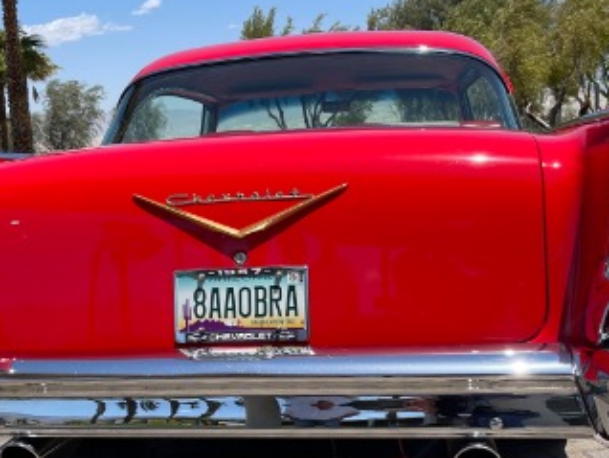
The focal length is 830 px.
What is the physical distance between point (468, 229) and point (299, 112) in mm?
1529

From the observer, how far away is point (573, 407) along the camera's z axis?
2.25 metres

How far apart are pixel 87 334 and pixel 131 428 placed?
330 millimetres

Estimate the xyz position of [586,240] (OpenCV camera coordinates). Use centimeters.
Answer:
(80, 3, 238)

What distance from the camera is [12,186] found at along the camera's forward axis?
8.48ft

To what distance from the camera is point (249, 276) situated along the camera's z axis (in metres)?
2.42

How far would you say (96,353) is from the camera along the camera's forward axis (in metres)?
2.47

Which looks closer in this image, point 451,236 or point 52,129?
point 451,236

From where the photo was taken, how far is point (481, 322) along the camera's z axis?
7.86 ft

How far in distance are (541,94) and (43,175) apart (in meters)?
39.8

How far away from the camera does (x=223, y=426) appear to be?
2.32m

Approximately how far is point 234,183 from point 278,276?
30 centimetres

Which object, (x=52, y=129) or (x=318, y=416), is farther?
(x=52, y=129)

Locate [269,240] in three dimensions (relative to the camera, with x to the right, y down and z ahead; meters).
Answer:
(-0.10, 0.03, 2.41)

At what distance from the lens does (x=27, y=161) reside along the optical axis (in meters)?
2.70

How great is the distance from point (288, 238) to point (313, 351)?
1.10ft

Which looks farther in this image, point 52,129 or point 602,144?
point 52,129

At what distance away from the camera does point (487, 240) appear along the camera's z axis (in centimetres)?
240

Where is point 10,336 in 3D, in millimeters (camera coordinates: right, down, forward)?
(-917, 334, 2541)

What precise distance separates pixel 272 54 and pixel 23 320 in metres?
1.80

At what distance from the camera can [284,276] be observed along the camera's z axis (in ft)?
7.92
